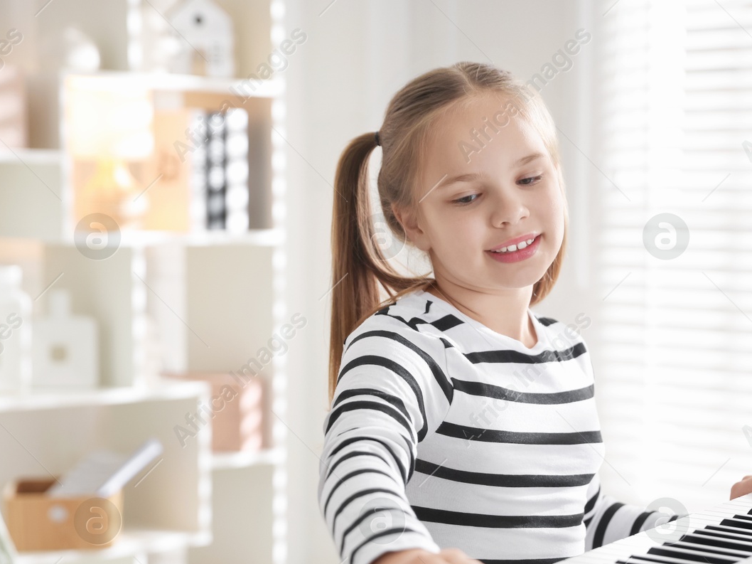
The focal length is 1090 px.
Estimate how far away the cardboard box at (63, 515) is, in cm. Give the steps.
Edges: (4, 514), (122, 510)
True size ≈ 25.4 cm
Apparent size = √((122 - 4)² + (514 - 510)²) = 118 px
Depth = focal length · true size / apparent size = 1090 · 25.4 / 118 = 234.6 cm
